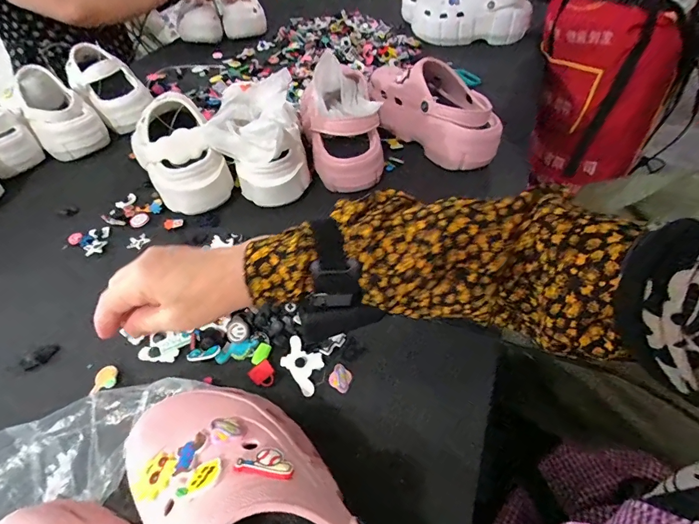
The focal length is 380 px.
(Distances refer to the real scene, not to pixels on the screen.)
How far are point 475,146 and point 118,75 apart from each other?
689mm

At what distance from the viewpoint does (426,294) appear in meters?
0.302

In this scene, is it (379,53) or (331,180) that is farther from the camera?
(379,53)

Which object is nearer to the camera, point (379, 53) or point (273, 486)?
point (273, 486)

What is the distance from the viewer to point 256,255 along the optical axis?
27.9cm

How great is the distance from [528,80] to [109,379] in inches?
43.74

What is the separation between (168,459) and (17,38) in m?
1.296

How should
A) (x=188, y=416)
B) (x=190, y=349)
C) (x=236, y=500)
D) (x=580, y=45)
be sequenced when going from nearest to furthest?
1. (x=236, y=500)
2. (x=188, y=416)
3. (x=190, y=349)
4. (x=580, y=45)

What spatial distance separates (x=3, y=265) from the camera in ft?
1.655

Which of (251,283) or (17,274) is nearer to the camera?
(251,283)

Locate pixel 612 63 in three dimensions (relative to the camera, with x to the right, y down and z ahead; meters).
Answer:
(0.566, -0.428, 0.819)

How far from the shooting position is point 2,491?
0.928 ft

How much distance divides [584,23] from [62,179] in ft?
3.366

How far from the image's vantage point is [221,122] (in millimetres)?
520

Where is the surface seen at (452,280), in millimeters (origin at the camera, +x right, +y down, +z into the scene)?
(80, 14, 294)

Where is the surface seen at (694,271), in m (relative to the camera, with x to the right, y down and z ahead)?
(0.176, 0.005, 0.194)

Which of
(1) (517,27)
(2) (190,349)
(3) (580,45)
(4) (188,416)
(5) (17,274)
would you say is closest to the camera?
(4) (188,416)

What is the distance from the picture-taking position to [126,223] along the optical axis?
54.6 centimetres

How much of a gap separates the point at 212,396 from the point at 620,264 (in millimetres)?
292

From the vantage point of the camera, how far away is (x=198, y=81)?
0.890 m

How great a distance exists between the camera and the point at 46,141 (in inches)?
25.43

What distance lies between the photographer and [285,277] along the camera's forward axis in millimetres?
277

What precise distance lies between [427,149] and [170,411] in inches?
19.33
